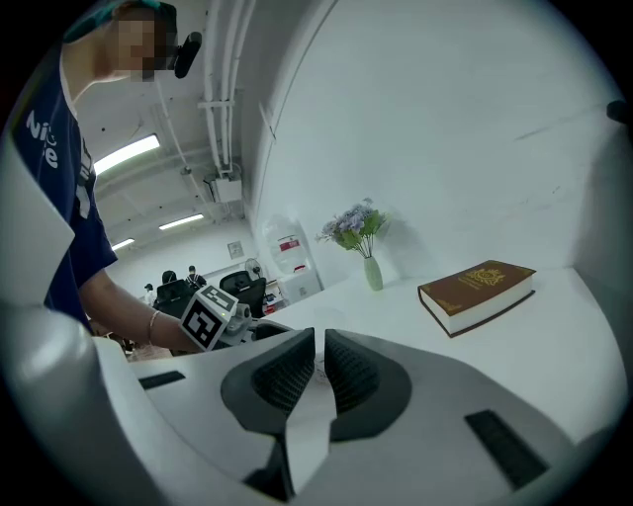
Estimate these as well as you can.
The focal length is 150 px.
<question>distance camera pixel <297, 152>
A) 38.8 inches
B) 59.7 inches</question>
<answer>A</answer>
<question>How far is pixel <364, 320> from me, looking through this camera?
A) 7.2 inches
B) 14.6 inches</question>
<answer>B</answer>
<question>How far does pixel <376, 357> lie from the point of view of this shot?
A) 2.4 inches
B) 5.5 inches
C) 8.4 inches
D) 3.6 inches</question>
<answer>A</answer>
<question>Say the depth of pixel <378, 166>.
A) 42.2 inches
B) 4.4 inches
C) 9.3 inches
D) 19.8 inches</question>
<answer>D</answer>
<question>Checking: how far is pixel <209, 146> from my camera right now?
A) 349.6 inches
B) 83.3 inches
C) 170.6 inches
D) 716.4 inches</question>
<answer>B</answer>
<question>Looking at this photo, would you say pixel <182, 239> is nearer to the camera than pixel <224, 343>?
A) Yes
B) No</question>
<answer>B</answer>
